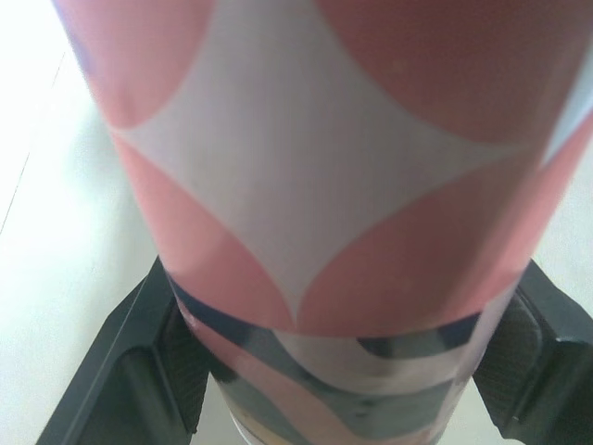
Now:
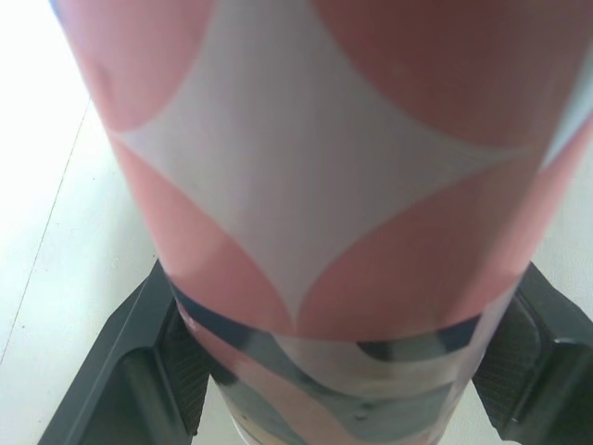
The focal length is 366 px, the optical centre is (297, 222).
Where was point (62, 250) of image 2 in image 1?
[12, 264]
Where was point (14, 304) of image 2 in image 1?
out of view
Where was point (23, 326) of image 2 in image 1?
out of view
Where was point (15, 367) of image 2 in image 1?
out of view
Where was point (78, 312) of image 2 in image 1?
[26, 315]
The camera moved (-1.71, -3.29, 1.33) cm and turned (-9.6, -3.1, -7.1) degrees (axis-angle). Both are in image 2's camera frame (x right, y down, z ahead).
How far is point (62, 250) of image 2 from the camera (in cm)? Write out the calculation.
Same point in image 1: (12, 264)
Lens distortion: small
With the camera's turn undone = (12, 264) rotated by (9.6, 3.1, 7.1) degrees = (43, 169)
Shift in y = 169 - 250 = -81 px
Pixels from centre = 169 - 222 = -53 px
Depth = (focal length × move down - pixels from centre × move ahead) / shift = (366 × (-3.29) - (-53) × 1.33) / (-81) = (-1204.14 - (-70.49)) / (-81) = -1133.65 / (-81) = 14.0 cm
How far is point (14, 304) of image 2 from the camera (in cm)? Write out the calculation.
Same point in image 1: out of view, so can't triangulate
Depth ≈ 13.7 cm
